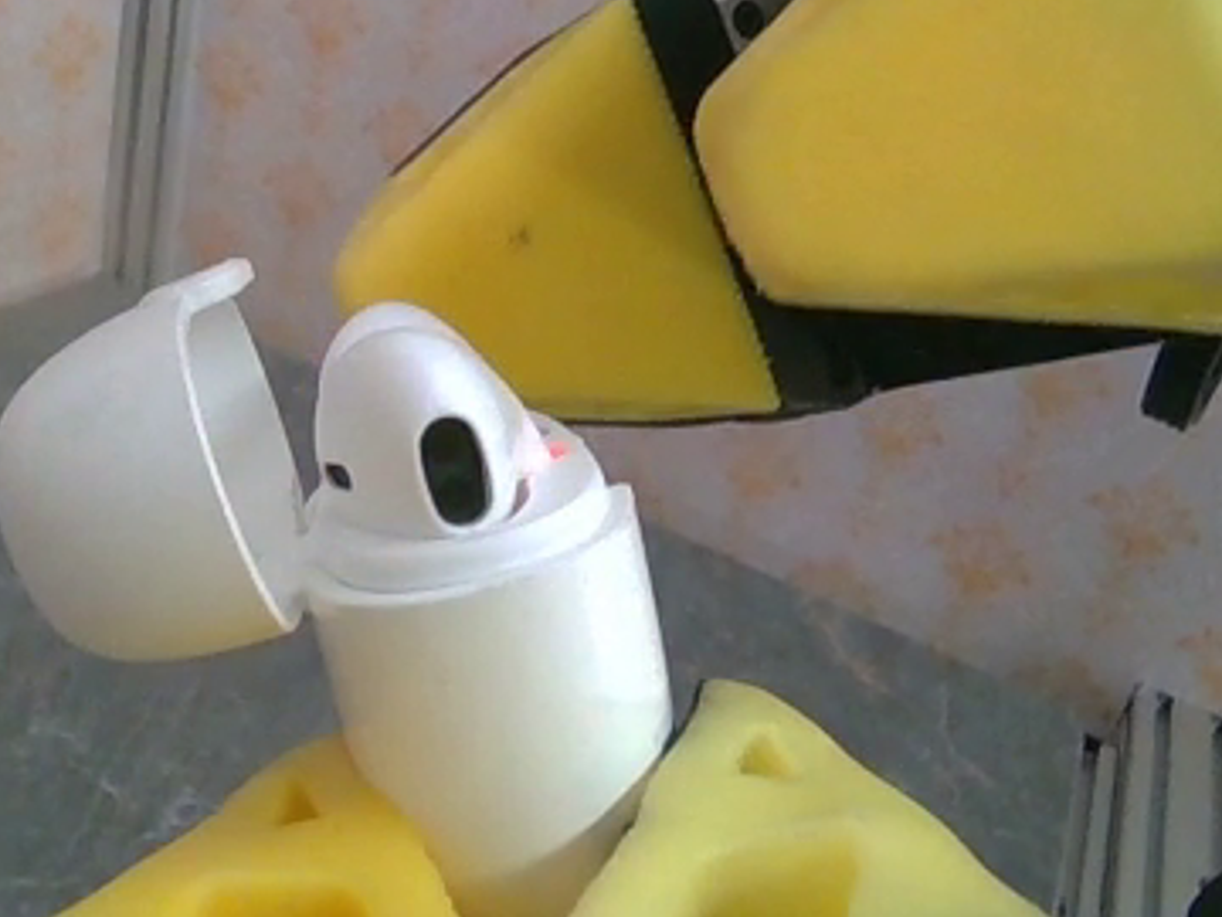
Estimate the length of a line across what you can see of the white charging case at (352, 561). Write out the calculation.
Actual size ~ 4.1 cm
Endpoints: (72, 344), (640, 785)
Size in pixels = sqrt((640 - 72)**2 + (785 - 344)**2) = 719 px
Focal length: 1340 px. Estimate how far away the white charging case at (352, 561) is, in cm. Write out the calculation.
Distance = focal length * actual size / size in pixels = 1340 * 4.1 / 719 = 7.6 cm
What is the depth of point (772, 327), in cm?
17.3
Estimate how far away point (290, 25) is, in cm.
89.2
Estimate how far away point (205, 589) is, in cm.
7.0
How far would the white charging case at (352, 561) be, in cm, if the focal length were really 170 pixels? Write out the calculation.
Distance = focal length * actual size / size in pixels = 170 * 4.1 / 719 = 1.0 cm
